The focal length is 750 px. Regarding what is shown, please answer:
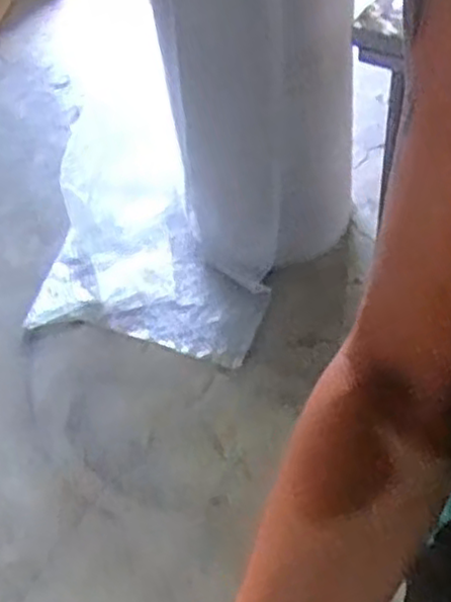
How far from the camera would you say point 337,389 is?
40.9 cm

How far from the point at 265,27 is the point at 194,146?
0.381m

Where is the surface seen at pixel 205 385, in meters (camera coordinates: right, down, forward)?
(-0.043, 0.191, 1.713)

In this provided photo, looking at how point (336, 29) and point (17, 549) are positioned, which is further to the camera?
point (17, 549)

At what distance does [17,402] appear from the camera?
172.6cm

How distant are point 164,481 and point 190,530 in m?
0.119

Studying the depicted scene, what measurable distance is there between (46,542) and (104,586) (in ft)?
0.523

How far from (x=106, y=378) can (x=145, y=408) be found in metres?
0.126

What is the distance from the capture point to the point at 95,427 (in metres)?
1.667

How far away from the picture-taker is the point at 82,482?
5.208 feet

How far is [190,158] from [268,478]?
0.729 meters

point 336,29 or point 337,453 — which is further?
point 336,29

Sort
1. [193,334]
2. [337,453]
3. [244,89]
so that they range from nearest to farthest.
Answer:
[337,453]
[244,89]
[193,334]

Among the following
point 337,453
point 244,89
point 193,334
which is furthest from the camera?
point 193,334

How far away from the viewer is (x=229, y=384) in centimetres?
169.7

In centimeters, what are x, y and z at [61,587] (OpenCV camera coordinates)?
(-32.4, 56.7, 154.4)

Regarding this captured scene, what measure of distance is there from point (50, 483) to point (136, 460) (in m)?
0.181

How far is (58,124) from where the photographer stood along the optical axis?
2.399 m

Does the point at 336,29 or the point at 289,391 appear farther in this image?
the point at 289,391

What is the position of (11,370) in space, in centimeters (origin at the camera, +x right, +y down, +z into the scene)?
(-49.3, 16.0, 178.3)

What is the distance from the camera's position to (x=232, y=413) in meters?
1.667

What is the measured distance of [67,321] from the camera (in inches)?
73.38

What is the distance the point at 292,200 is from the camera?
1.632 metres
